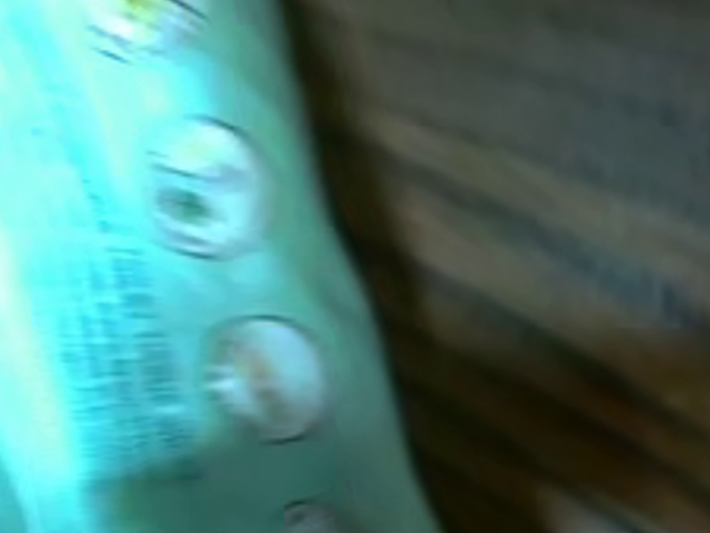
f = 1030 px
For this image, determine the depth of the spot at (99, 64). around 9.7 cm
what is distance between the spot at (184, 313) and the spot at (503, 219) around 3.6 cm
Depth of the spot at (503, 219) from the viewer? around 11.4 cm
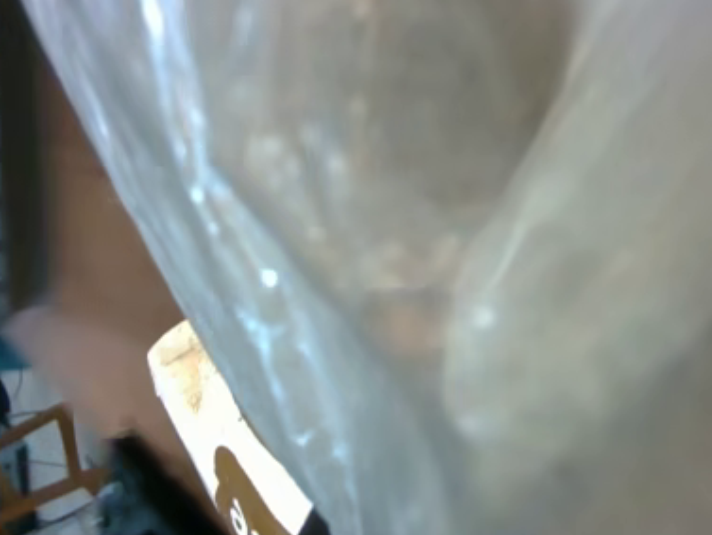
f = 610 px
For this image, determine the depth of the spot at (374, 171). around 25.4 cm
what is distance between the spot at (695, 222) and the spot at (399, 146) around 11.6 cm
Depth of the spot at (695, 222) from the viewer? around 16.9 cm
